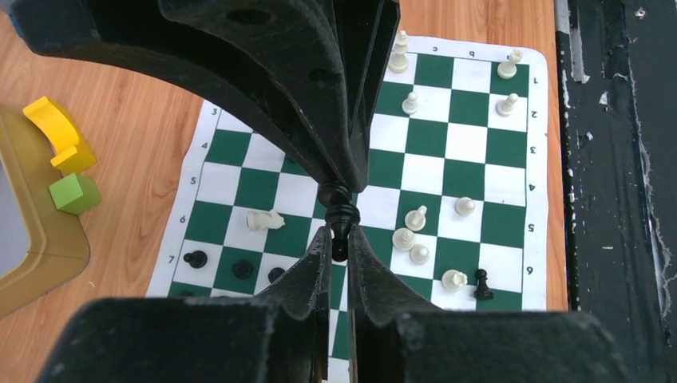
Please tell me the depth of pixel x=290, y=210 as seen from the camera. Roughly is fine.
It's roughly 312 millimetres from the lens.
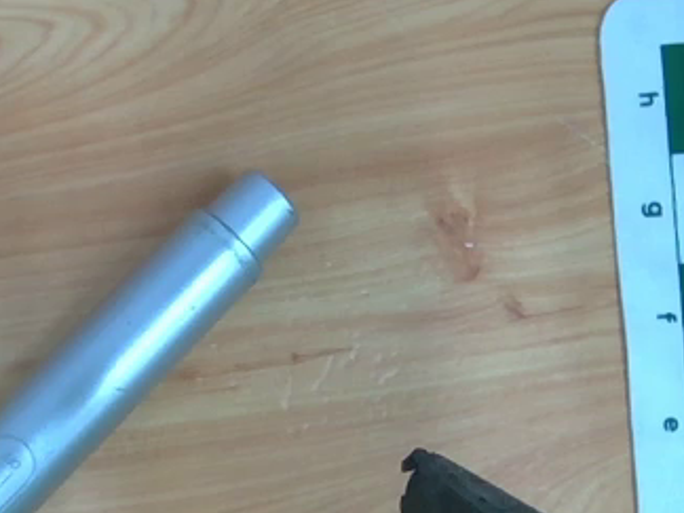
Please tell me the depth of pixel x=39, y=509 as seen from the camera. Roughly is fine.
It's roughly 291 millimetres from the lens.
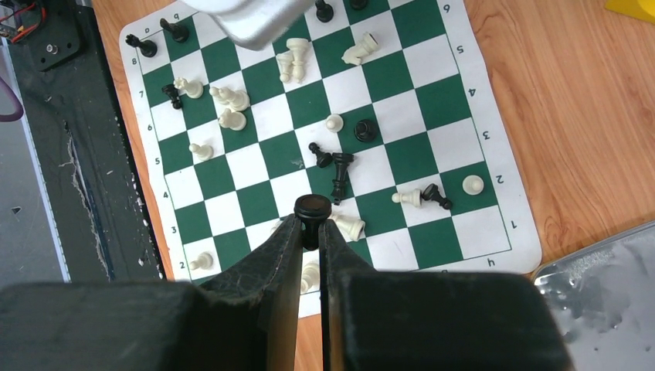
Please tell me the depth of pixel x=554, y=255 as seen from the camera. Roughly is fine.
It's roughly 258 millimetres from the lens.
